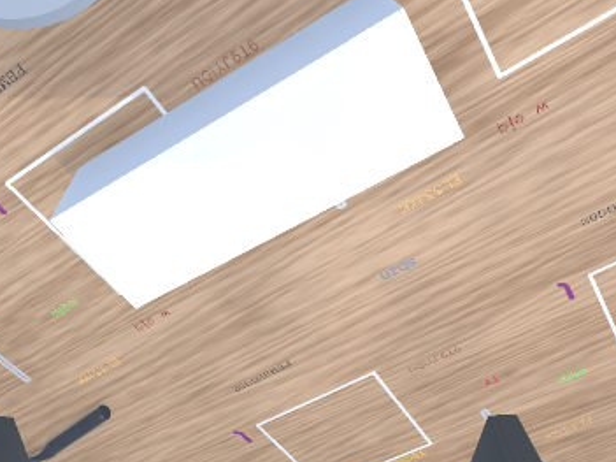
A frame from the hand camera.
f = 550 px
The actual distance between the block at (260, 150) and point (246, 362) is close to 0.147 m.
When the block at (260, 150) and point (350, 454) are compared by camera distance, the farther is point (350, 454).
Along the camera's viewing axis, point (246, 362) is 0.292 m out.
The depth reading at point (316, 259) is 0.258 m.
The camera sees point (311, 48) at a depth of 0.177 m.
